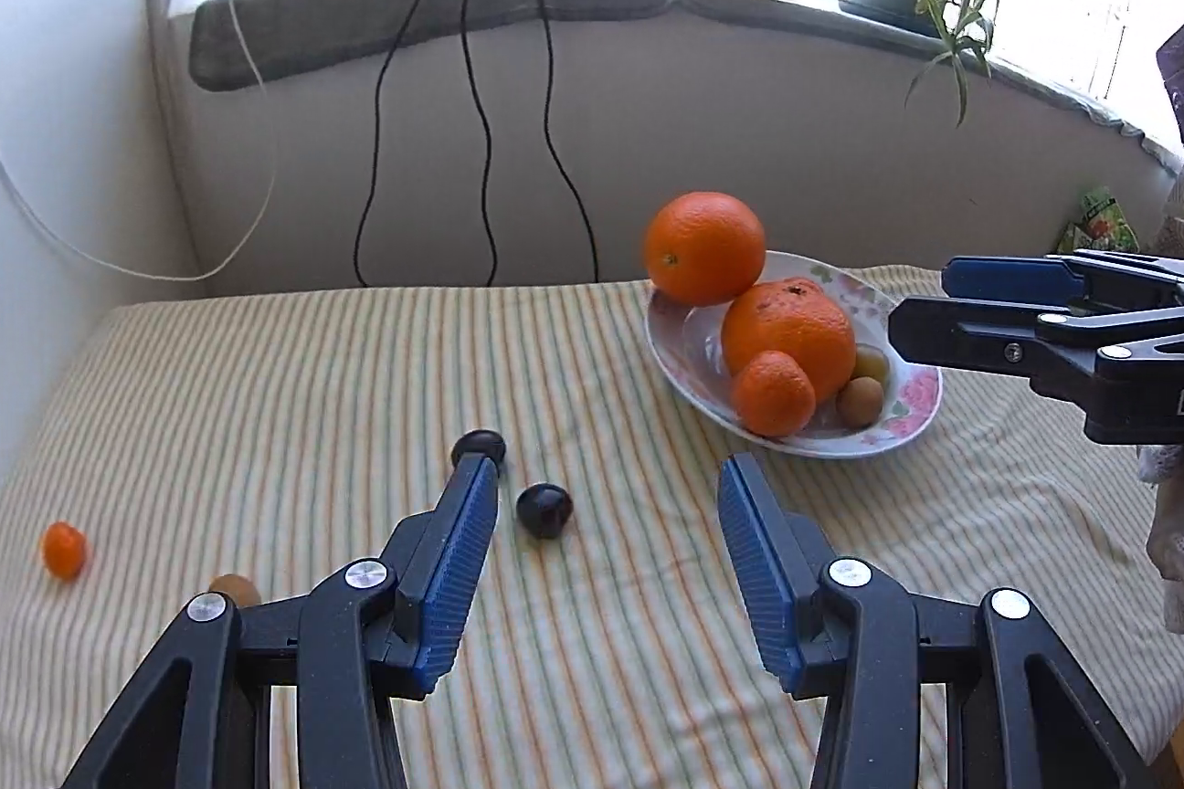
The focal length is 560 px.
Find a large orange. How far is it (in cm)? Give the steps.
Position in the image: (702, 244)
Endpoints: (644, 249), (765, 249)
Apparent size = 765 - 644 = 121 px
Real size ≈ 6.6 cm
Distance from the camera = focal length × real size / apparent size = 560 × 6.6 / 121 = 30.5 cm
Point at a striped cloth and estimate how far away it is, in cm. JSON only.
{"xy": [610, 742], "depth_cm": 15.6}
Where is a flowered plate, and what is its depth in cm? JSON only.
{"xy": [681, 334], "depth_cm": 31.5}
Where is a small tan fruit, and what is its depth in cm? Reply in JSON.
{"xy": [859, 400], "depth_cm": 26.9}
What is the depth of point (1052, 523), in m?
0.229
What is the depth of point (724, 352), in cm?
28.8
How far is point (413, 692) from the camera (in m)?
0.062
